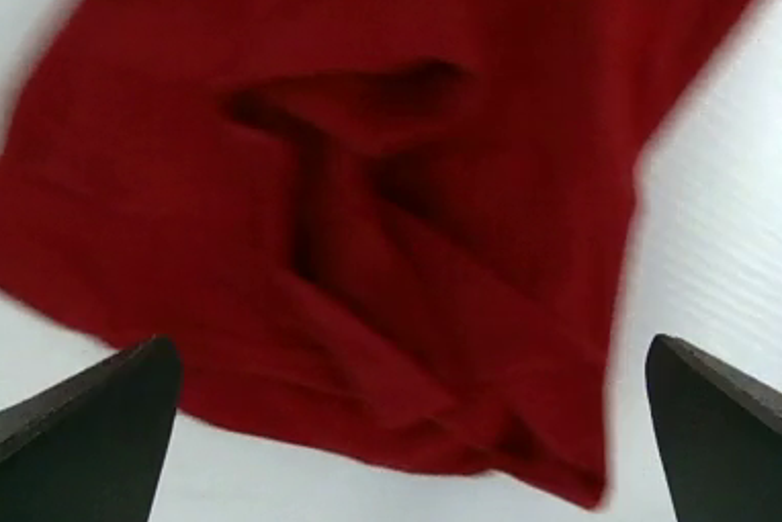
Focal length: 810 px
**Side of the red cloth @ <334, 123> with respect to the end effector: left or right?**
Left.

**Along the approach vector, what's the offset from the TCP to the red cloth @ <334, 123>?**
About 0.072 metres.

